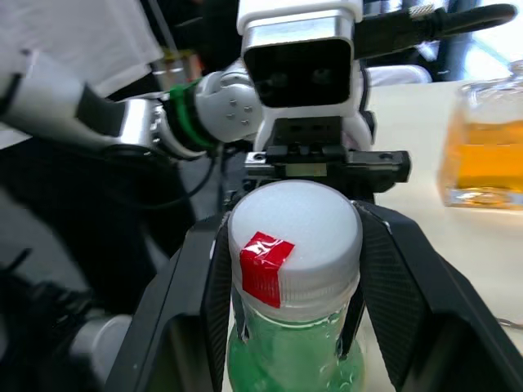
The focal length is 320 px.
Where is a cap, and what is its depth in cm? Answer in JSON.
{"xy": [295, 230], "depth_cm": 8.5}
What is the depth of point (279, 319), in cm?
8.6
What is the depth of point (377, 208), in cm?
8.6
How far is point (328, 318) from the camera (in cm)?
9.1
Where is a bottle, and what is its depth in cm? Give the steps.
Location: (480, 175)
Opposite edges: (480, 82), (480, 207)
Span in the image = 207 - 82 = 125 px
Physical span ≈ 12.7 cm
Distance = focal length · physical span / span in the image = 320 · 12.7 / 125 = 32.5 cm
